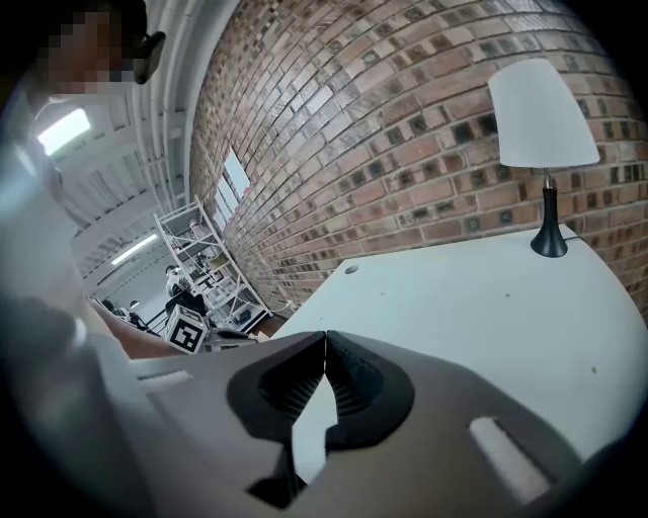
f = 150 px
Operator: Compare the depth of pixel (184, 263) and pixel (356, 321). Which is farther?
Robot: pixel (184, 263)
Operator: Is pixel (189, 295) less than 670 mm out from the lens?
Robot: No.
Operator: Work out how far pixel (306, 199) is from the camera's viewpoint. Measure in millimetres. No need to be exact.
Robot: 650
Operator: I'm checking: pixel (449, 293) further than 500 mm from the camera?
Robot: No.
